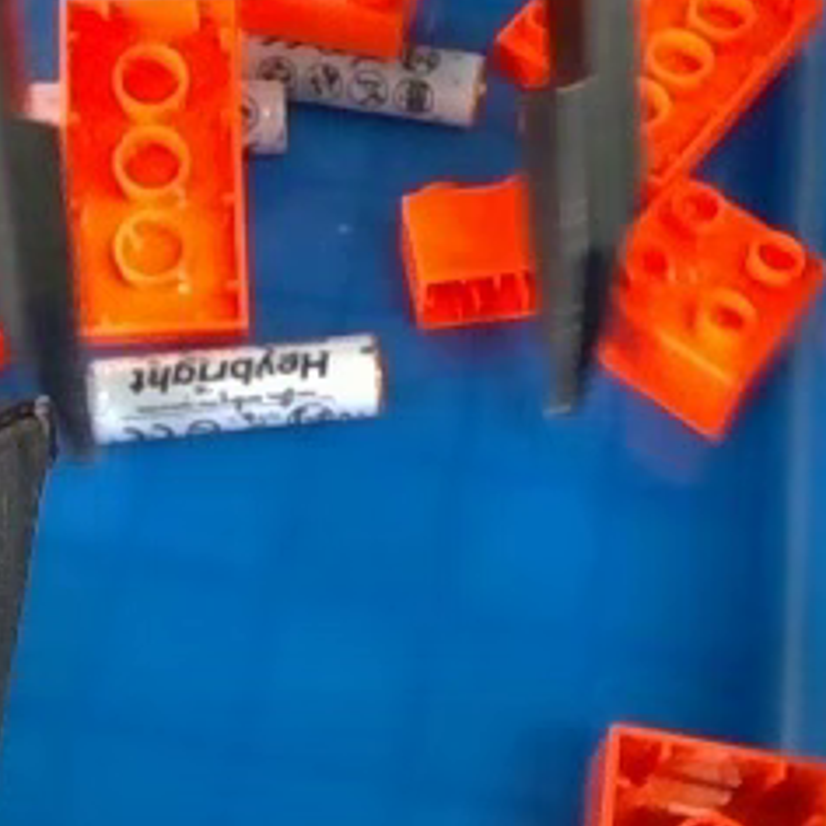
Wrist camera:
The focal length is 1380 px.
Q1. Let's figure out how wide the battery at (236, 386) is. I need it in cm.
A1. About 1.3 centimeters

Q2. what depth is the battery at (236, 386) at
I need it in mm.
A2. About 205 millimeters

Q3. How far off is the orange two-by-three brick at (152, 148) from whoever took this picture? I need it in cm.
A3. About 21.9 centimeters

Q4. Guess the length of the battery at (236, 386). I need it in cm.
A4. About 4.4 centimeters

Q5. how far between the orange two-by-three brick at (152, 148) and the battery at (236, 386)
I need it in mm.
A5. About 43 millimeters

